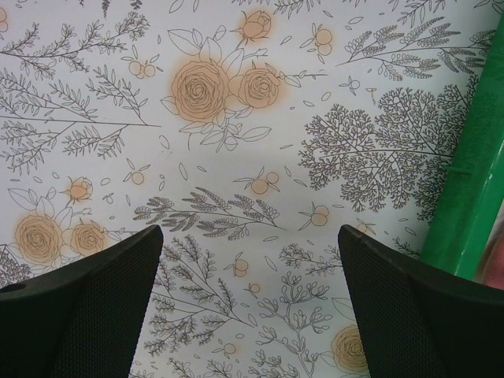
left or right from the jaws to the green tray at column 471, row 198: Right
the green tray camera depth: 15 centimeters
